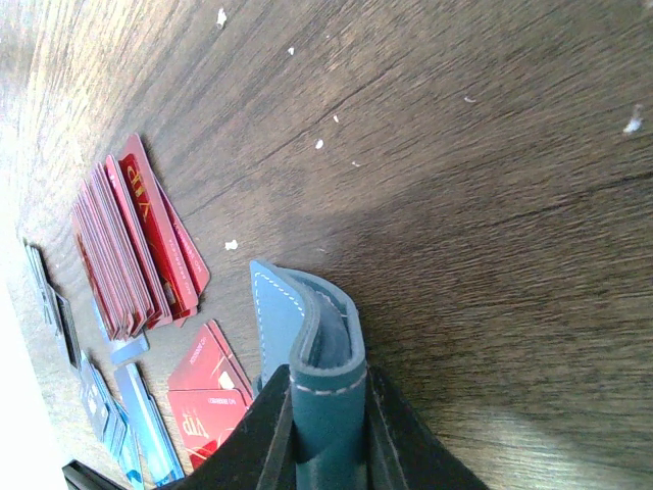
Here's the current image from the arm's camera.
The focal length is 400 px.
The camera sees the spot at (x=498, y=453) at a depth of 0.094 meters.
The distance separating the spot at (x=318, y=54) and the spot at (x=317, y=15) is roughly 0.009 meters.
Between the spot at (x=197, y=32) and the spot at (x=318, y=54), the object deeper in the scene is the spot at (x=197, y=32).
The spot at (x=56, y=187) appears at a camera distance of 0.303 meters.
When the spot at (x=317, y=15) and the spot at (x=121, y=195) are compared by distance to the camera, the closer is the spot at (x=317, y=15).
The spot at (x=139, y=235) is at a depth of 0.196 meters.
